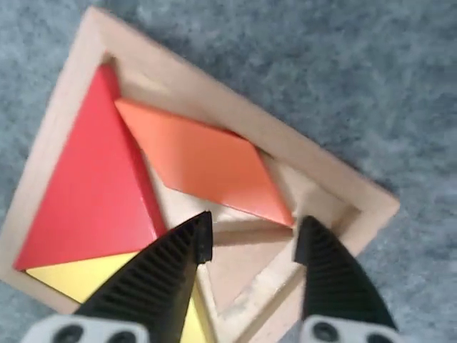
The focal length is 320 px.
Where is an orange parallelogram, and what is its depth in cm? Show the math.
Pixel: (206, 162)
Edges: (193, 195), (215, 127)
Size in the image = √((215 − 193)² + (195 − 127)²) = 71 px
Physical size ≈ 2.7 cm
Distance = focal length × physical size ÷ size in the image = 320 × 2.7 ÷ 71 = 12.2 cm
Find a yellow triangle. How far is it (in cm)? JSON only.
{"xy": [79, 279], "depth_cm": 14.0}
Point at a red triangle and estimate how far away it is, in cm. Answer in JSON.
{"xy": [92, 186], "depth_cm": 12.4}
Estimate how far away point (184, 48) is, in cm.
10.9
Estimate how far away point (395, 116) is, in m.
0.106
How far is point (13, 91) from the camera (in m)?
0.125
